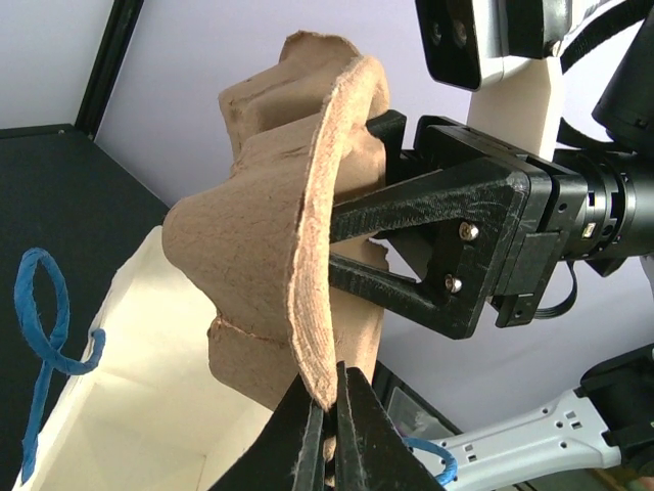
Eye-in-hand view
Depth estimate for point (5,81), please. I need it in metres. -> 0.605
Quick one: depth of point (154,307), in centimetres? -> 33.2
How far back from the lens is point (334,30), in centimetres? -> 59.9
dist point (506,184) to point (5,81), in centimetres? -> 76.6
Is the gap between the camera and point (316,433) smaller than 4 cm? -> no
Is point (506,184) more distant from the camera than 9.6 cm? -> yes
